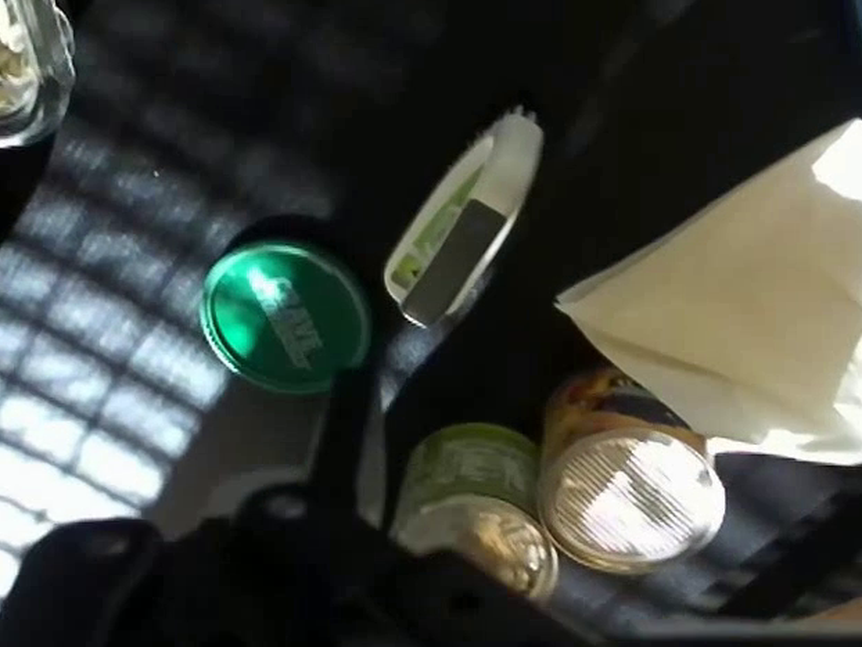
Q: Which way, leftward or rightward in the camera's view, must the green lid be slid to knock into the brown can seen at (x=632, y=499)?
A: Rightward.
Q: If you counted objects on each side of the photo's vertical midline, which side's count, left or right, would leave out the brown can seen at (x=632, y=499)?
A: Left.
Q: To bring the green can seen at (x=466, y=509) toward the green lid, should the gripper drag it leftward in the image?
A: Yes.
